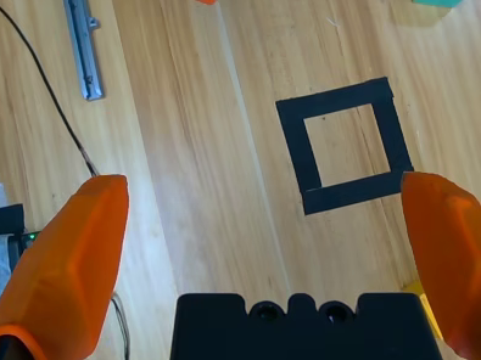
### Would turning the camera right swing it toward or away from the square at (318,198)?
toward

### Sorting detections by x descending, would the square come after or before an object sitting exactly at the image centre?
before

